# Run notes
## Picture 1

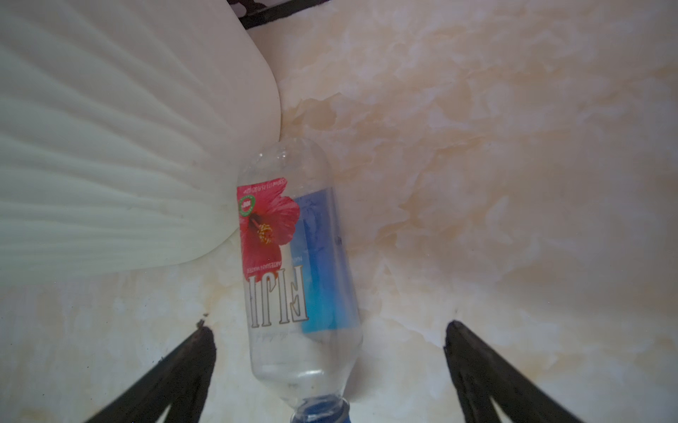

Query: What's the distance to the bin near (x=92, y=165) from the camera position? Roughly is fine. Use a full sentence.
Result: The picture puts the bin near (x=92, y=165) at a depth of 0.09 meters.
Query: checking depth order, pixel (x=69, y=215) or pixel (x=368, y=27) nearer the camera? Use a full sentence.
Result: Comparing pixel (x=69, y=215) and pixel (x=368, y=27), the smaller distance from the camera belongs to pixel (x=69, y=215).
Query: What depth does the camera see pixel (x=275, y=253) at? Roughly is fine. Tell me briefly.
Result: The picture puts pixel (x=275, y=253) at a depth of 0.12 meters.
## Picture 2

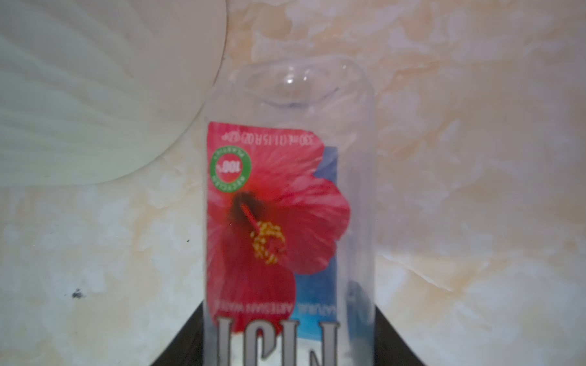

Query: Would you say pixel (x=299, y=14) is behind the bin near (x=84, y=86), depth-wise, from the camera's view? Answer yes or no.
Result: yes
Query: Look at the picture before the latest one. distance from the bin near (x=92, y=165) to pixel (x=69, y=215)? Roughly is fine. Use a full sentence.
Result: The Euclidean distance from the bin near (x=92, y=165) to pixel (x=69, y=215) measures 0.02 meters.
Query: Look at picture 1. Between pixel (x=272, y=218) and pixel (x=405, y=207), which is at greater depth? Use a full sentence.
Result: Of the pair pixel (x=272, y=218) and pixel (x=405, y=207), the one farther out is pixel (x=405, y=207).
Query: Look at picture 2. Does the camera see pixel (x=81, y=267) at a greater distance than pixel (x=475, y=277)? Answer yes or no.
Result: yes
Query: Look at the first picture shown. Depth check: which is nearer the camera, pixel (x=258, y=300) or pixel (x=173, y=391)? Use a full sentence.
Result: Of pixel (x=258, y=300) and pixel (x=173, y=391), the lower depth value goes to pixel (x=173, y=391).
